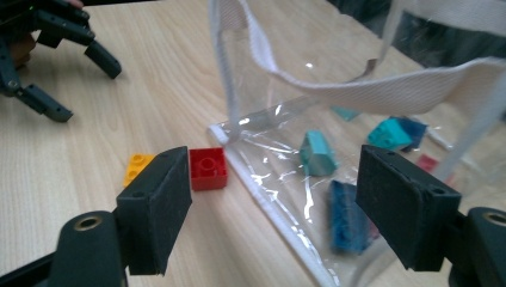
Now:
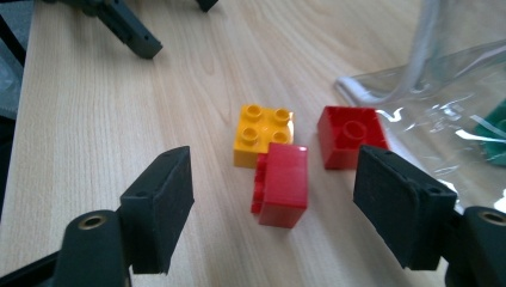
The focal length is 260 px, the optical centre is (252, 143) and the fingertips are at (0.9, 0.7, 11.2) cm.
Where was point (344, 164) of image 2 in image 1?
[204, 187]
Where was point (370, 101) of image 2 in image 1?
[224, 141]
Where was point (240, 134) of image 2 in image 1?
[126, 176]
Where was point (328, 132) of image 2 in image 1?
[190, 167]
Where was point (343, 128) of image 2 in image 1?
[199, 163]
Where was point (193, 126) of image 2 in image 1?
[99, 171]
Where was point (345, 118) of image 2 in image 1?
[202, 156]
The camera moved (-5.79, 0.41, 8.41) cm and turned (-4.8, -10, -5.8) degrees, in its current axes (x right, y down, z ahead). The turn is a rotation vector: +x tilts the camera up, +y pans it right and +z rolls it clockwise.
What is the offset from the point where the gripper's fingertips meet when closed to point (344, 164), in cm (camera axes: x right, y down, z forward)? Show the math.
Match in image 1: (204, 187)
Lens distortion: small
Without the rotation = (204, 187) rotated by (4.8, 10, 5.8) degrees = (247, 162)
Shift in x = 247 - 344 = -97 px
Pixels from centre = 247 - 252 = -5 px
Depth = (focal length * move right - pixels from centre * move ahead) / shift = (260 * (-5.79) - (-5) * 8.41) / (-97) = (-1505.4 - (-42.05)) / (-97) = -1463.35 / (-97) = 15.1 cm
Right of the camera = (x - centre x) * depth / focal length = (344 - 252) * 15.1 / 260 = 5.3 cm
Down from the camera = (y - centre y) * depth / focal length = (164 - 143) * 15.1 / 260 = 1.2 cm
Offset = (right, down, depth) - fingertips = (5.3, 1.2, 15.1) - (0.9, 0.7, 11.2) = (4.4, 0.5, 3.9) cm
Between the fingers? no
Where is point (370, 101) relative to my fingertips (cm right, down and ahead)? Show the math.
Match in image 1: (224, 141)
Lens distortion: small
Without the rotation = (224, 141) rotated by (4.8, 10, 5.8) degrees = (271, 119)
Shift in x = 271 - 370 = -99 px
Pixels from centre = 271 - 252 = 19 px
Depth = (focal length * move right - pixels from centre * move ahead) / shift = (260 * (-5.79) - 19 * 8.41) / (-99) = (-1505.4 - 159.79) / (-99) = -1665.19 / (-99) = 16.8 cm
Right of the camera = (x - centre x) * depth / focal length = (370 - 252) * 16.8 / 260 = 7.6 cm
Down from the camera = (y - centre y) * depth / focal length = (101 - 143) * 16.8 / 260 = -2.7 cm
Offset = (right, down, depth) - fingertips = (7.6, -2.7, 16.8) - (0.9, 0.7, 11.2) = (6.7, -3.4, 5.6) cm
Between the fingers? no
